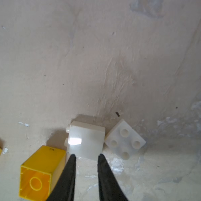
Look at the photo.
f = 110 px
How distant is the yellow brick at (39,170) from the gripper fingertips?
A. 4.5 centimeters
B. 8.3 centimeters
A. 4.5 centimeters

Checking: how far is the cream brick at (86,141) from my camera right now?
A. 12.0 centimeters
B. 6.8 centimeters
A. 12.0 centimeters

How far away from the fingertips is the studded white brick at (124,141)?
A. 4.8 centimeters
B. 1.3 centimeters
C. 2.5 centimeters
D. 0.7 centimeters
A. 4.8 centimeters

